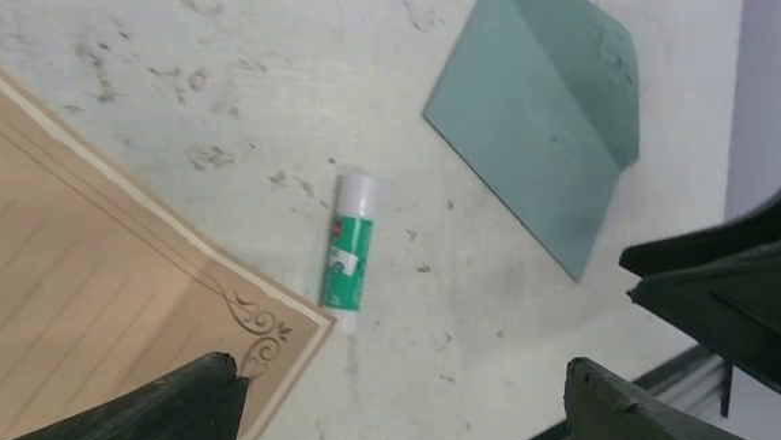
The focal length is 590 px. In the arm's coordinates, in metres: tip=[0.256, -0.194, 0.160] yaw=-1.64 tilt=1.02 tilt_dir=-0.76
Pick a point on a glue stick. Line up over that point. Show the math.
Glue stick: at (353, 225)
Going straight down, the gripper lands at: (160, 298)
Gap right in the picture ≈ 0.092 m
Gap up in the picture ≈ 0.029 m
Picture right, in the arm's axes = (cos(yaw), sin(yaw)) = (cos(-1.64), sin(-1.64)) = (-0.069, -0.998)
Picture up, in the arm's axes = (-sin(yaw), cos(yaw)) = (0.998, -0.069)
Move = gap right × picture right + gap up × picture up = 0.092 × (-0.069, -0.998) + 0.029 × (0.998, -0.069) = (0.023, -0.094) m
Goal = tip + move = (0.256, -0.194) + (0.023, -0.094) = (0.279, -0.288) m
Distance to move = √(0.023² + (-0.094)²) = 0.097 m
Lined up before moving (within 0.02 m)? 0.097 ≥ 0.02, so no
